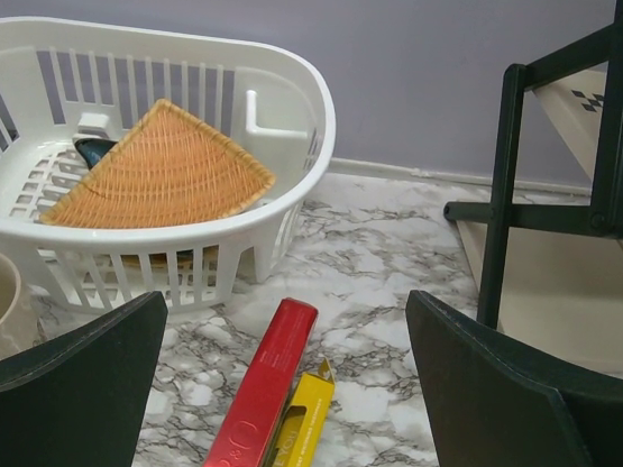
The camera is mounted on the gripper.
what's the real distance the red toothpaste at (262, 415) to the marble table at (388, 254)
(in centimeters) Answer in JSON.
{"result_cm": 28.2}
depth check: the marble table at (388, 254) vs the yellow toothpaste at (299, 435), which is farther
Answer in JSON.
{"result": "marble table"}
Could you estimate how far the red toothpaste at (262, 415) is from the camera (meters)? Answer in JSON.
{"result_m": 0.360}
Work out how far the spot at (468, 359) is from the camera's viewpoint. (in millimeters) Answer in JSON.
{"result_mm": 97}
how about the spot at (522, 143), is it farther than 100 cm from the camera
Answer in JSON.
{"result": false}
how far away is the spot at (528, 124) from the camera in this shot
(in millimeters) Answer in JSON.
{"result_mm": 646}
